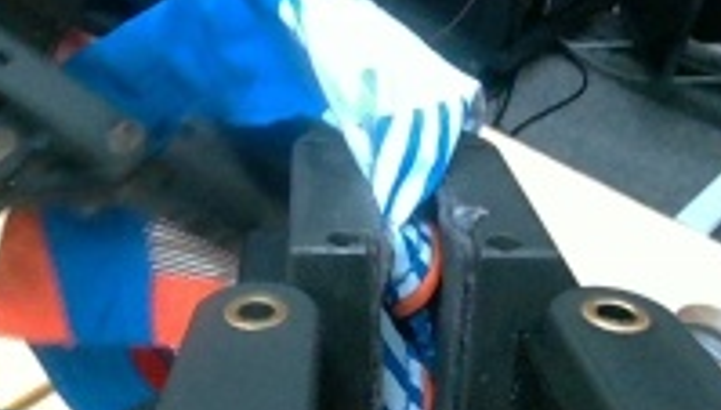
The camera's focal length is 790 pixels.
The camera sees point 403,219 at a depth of 9.4 centimetres.
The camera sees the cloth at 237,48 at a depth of 11.7 centimetres.
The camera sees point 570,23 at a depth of 205.4 centimetres.
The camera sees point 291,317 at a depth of 7.0 centimetres.
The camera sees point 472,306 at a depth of 8.0 centimetres.
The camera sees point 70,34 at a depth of 16.5 centimetres.
